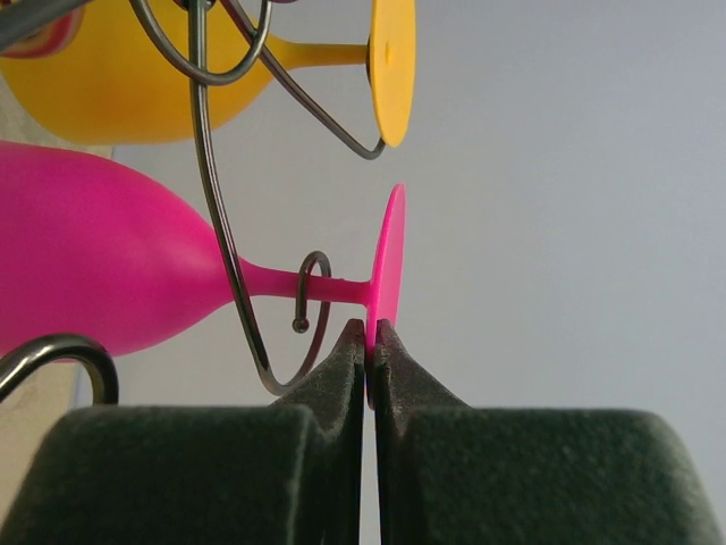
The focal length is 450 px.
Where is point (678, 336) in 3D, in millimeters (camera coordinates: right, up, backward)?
(259, -49, -370)

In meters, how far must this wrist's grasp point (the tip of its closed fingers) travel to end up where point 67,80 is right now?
0.165

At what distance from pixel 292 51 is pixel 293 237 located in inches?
10.20

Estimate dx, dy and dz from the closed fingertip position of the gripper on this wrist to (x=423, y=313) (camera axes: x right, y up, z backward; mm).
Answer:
(50, -17, -263)

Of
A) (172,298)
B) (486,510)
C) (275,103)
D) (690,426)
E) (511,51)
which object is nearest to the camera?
(486,510)

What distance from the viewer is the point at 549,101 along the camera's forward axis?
0.396 meters

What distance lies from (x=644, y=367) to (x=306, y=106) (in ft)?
1.197

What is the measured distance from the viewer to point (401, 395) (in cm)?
8.4

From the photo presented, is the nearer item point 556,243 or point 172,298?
point 172,298

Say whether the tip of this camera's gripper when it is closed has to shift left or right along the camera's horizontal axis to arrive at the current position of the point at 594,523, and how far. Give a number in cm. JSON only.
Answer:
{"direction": "right", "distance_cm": 1.6}

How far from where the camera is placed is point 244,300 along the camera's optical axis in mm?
121

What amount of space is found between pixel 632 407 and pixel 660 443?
16.18 inches

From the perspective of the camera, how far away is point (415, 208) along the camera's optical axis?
16.43 inches

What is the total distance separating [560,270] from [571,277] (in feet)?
0.034

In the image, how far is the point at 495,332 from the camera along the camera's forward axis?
0.401 meters

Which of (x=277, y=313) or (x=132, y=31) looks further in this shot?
(x=277, y=313)

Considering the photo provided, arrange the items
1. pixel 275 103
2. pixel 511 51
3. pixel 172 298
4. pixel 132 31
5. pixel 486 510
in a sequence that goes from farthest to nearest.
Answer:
1. pixel 275 103
2. pixel 511 51
3. pixel 132 31
4. pixel 172 298
5. pixel 486 510

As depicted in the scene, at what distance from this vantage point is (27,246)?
0.131 metres

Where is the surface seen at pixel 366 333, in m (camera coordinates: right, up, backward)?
(-0.001, -0.016, -0.130)

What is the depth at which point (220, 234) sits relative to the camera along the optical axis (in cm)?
11.4

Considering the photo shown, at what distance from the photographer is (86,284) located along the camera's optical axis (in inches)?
5.36

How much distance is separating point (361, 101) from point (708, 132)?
0.303 metres

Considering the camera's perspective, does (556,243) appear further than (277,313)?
No

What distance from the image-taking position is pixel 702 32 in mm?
372

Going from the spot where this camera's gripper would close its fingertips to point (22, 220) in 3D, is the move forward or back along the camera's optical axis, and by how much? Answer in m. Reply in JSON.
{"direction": "back", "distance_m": 0.018}

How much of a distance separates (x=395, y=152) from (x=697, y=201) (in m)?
0.262

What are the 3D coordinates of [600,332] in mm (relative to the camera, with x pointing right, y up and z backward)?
(199, -46, -382)
